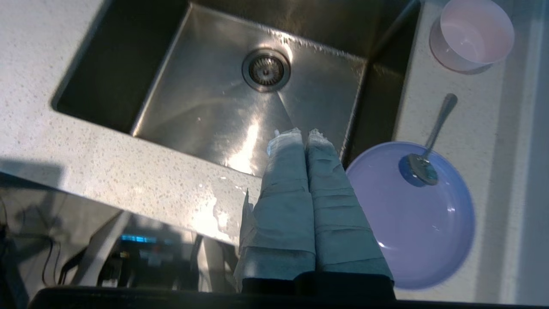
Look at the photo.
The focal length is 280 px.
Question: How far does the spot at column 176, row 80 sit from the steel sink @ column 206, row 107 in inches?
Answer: 3.9 inches

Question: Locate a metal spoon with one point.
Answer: column 423, row 169

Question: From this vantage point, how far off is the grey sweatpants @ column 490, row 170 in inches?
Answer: I don't see any grey sweatpants in this image.

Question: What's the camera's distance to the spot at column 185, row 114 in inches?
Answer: 25.1 inches

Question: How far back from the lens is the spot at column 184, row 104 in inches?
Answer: 25.3 inches

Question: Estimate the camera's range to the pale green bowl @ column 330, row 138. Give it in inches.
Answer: I don't see the pale green bowl anywhere in the frame.

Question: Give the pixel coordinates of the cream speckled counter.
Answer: column 107, row 171

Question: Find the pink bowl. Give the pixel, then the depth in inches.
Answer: column 471, row 34, 18.0 inches

